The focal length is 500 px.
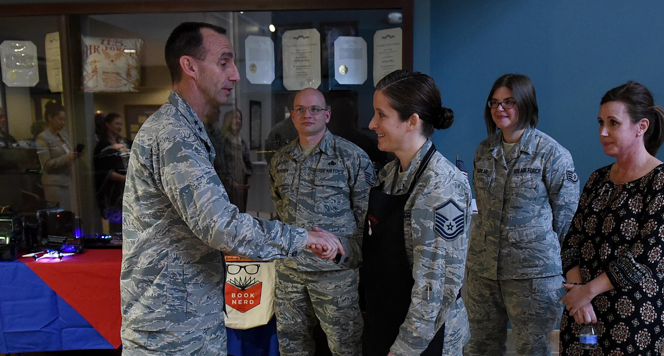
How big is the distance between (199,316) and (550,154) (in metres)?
1.92

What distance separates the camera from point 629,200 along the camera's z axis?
1.97 m

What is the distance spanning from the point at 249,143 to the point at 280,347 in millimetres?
1431

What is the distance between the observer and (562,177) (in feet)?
8.50

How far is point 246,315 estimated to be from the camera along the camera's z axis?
3074 millimetres

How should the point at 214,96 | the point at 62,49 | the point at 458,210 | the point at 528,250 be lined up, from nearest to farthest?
the point at 458,210 → the point at 214,96 → the point at 528,250 → the point at 62,49

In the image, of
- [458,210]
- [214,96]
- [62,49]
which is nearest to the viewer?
[458,210]

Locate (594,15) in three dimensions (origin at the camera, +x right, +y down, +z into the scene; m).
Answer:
(1.89, -1.17, 3.63)

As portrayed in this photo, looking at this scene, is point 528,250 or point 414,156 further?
point 528,250

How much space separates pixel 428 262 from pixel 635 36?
3.04 meters

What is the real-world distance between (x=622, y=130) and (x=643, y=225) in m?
0.40

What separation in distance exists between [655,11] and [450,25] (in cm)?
142

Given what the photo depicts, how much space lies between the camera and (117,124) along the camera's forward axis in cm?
361

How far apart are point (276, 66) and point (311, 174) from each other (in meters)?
0.99

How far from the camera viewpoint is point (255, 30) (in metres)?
3.48

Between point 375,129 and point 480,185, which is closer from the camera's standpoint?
point 375,129

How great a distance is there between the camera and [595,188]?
2.16 meters

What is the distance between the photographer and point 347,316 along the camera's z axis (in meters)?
2.88

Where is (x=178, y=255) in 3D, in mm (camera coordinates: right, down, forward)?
(-546, 274, 1749)

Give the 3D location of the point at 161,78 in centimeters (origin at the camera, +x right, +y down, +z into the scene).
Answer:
(-124, -72, 359)

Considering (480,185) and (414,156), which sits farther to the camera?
(480,185)

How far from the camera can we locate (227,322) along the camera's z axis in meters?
3.07

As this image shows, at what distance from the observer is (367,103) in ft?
11.6
